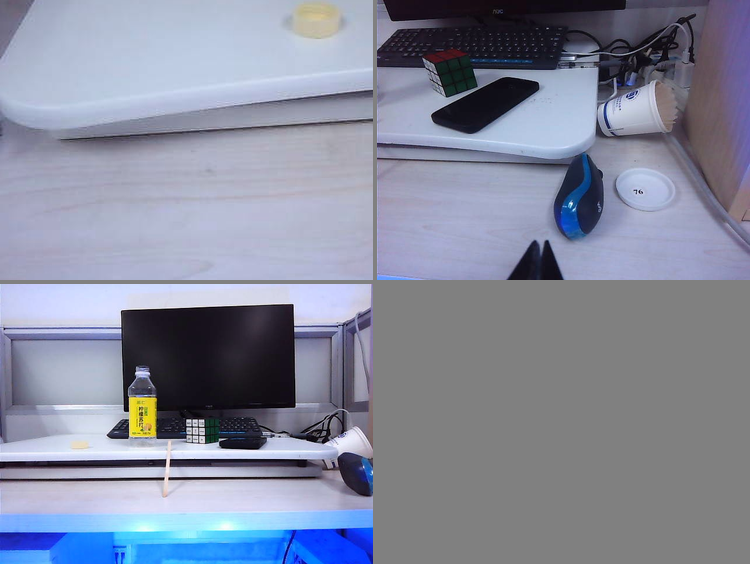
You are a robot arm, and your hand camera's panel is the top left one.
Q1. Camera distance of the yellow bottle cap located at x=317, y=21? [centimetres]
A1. Approximately 33.1 centimetres

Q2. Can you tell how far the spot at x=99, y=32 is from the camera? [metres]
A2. Approximately 0.369 metres

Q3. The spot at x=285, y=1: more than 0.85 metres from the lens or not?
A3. No

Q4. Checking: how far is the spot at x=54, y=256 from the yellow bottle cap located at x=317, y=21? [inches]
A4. Approximately 8.8 inches

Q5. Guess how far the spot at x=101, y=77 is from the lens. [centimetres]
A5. Approximately 32.2 centimetres

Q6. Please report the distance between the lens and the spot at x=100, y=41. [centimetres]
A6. Approximately 35.7 centimetres

